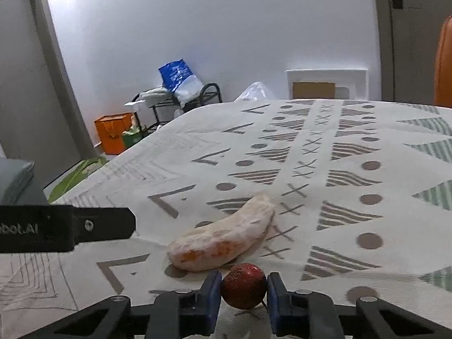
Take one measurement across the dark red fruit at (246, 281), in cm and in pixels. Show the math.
Real size ≈ 2.0 cm
Edge pixels: (234, 307), (255, 265)
Size in the image = √((255 - 234)² + (307 - 265)²) = 47 px
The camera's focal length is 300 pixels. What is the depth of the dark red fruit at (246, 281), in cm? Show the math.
Depth = focal length · real size / size in the image = 300 · 2.0 / 47 = 12.8 cm
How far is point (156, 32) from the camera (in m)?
1.727
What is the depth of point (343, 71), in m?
1.427
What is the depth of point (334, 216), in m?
0.219
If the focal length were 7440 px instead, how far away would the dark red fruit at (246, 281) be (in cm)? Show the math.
Depth = focal length · real size / size in the image = 7440 · 2.0 / 47 = 316.6 cm
